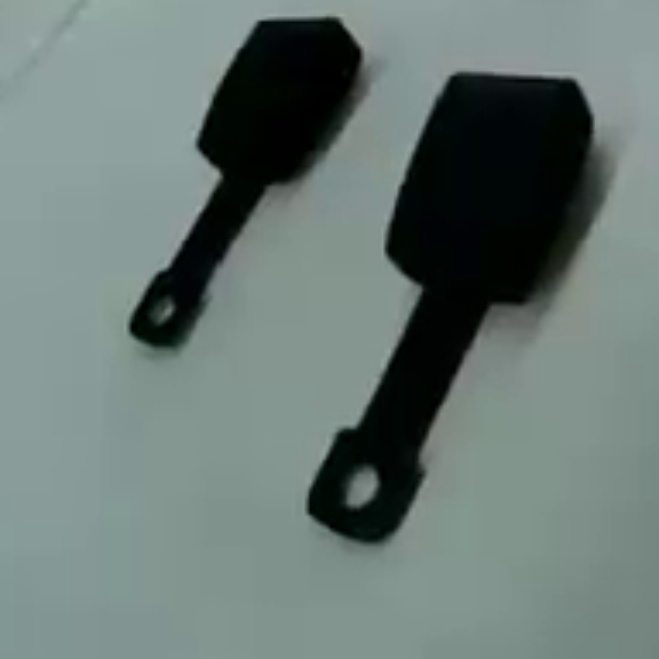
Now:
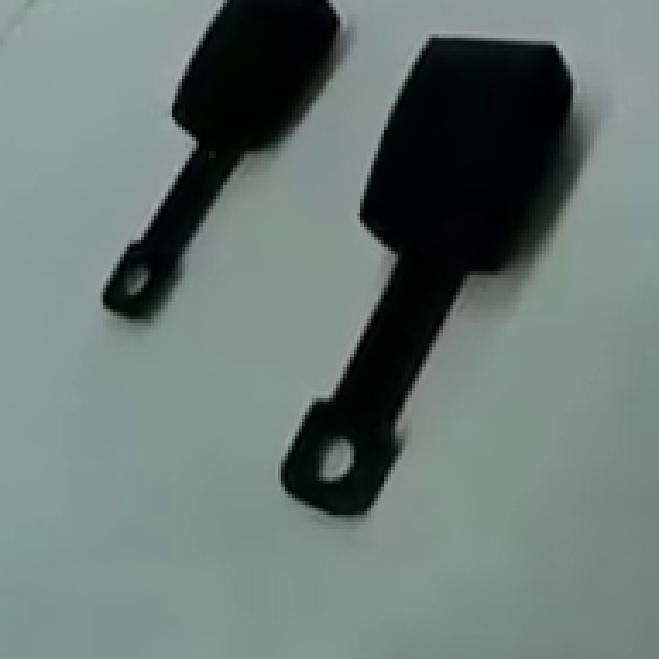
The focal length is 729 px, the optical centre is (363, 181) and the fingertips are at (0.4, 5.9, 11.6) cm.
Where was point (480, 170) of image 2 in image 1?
[503, 205]
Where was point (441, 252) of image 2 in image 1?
[465, 284]
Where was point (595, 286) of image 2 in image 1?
[615, 319]
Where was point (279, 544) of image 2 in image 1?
[300, 567]
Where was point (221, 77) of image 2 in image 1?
[245, 111]
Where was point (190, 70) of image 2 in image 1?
[214, 103]
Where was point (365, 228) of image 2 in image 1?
[390, 261]
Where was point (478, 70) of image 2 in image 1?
[500, 106]
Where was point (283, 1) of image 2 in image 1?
[305, 35]
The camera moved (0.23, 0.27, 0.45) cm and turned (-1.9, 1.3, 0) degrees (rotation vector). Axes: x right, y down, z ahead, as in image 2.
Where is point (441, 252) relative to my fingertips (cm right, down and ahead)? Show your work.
Match in image 1: (465, 284)
Lens distortion: small
Corrected for the turn = (465, 284) rotated by (1.9, -1.3, 0) degrees = (448, 259)
Shift in x = 448 − 441 = 7 px, too small to triangulate
Estimated depth ≈ 21.4 cm
Right of the camera = (x − centre x) × depth ÷ focal length = (441 − 363) × 21.4 ÷ 729 = 2.3 cm
Down from the camera = (y − centre y) × depth ÷ focal length = (252 − 181) × 21.4 ÷ 729 = 2.1 cm
From the fingertips = (right, down, depth) − fingertips = (2.3, 2.1, 21.4) − (0.4, 5.9, 11.6) = (1.9, -3.8, 9.8) cm
Between the fingers? no
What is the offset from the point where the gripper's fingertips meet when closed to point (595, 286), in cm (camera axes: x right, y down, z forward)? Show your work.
Match in image 1: (615, 319)
Lens distortion: too large to triangulate
Estimated depth ≈ 19.5 cm
Right of the camera ≈ 6.5 cm
Down from the camera ≈ 2.9 cm
From the fingertips = (right, down, depth) − fingertips = (6.5, 2.9, 19.5) − (0.4, 5.9, 11.6) = (6.1, -3.0, 7.9) cm
Between the fingers? no
